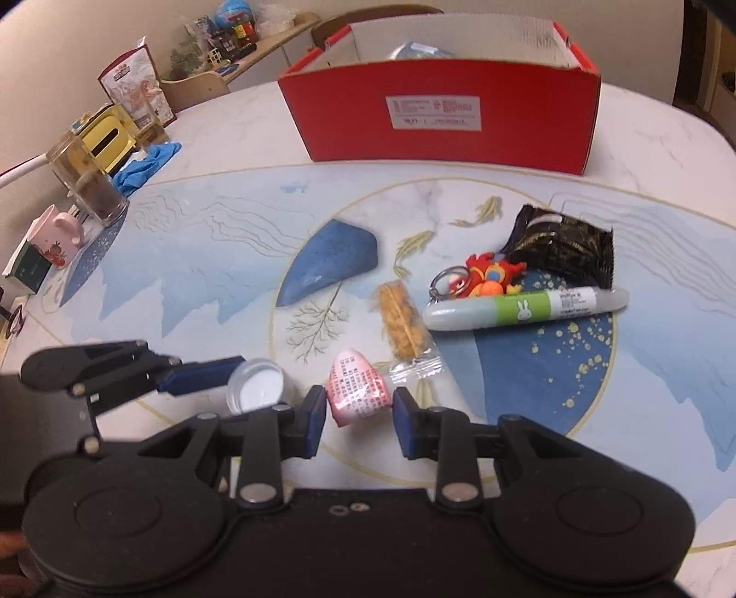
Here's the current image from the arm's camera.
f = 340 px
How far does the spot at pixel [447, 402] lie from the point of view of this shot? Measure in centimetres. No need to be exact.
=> 19 centimetres
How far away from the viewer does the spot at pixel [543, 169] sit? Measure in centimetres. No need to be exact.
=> 26 centimetres
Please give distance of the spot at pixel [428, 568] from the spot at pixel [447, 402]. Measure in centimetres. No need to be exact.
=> 15 centimetres
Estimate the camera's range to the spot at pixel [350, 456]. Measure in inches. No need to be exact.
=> 7 inches
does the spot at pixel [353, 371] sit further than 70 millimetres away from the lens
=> yep
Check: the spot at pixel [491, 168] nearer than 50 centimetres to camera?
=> yep
